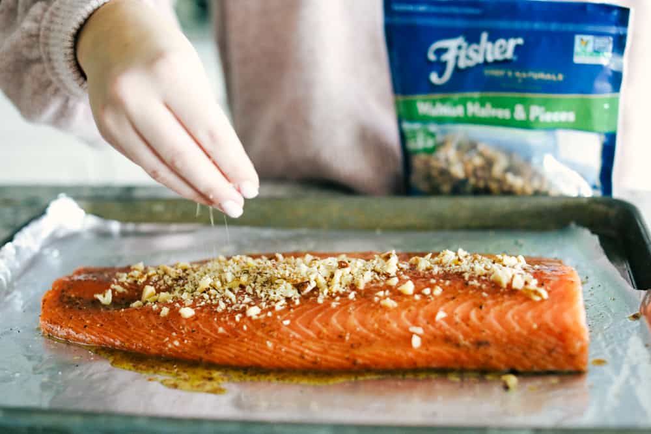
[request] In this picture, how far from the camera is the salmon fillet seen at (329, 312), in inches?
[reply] Roughly 24.1 inches.
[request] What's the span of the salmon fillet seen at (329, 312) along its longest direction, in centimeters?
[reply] About 34.0 centimeters.
